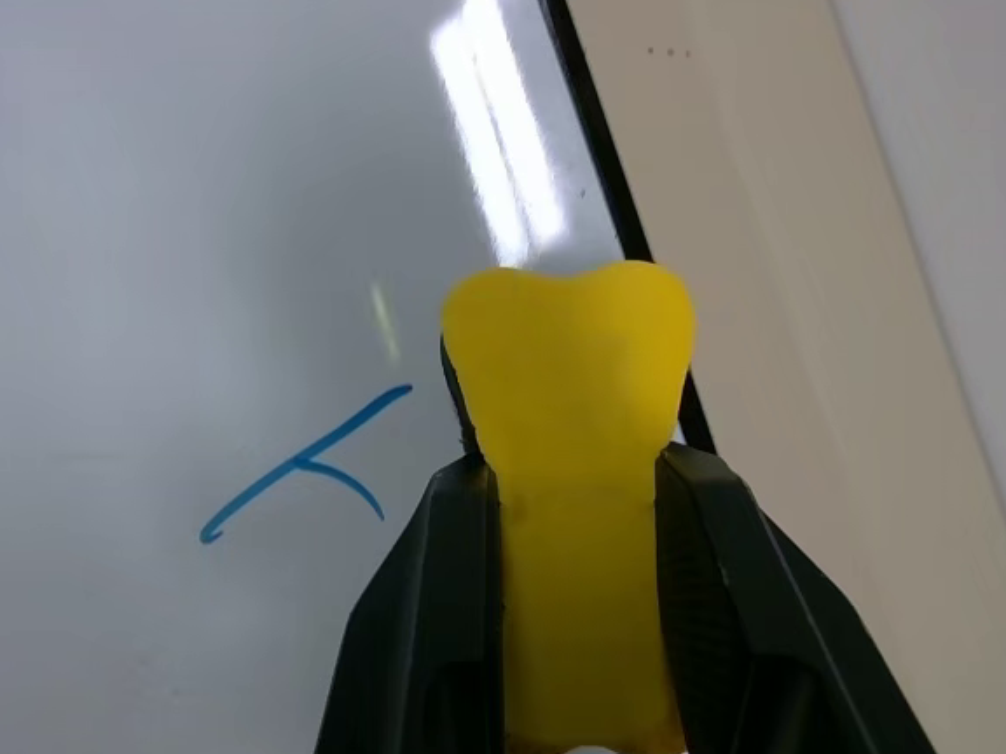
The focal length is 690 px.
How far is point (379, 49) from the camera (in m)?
0.135
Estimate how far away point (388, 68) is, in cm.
13.5
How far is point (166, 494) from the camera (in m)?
0.135
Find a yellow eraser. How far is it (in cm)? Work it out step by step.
Pixel: (566, 515)
Edge pixels: (566, 276), (579, 745)
Apparent span = √((579 - 566)² + (745 - 276)²) = 469 px
Actual span ≈ 6.0 cm
Distance from the camera = focal length × actual span / apparent span = 690 × 6.0 / 469 = 8.8 cm
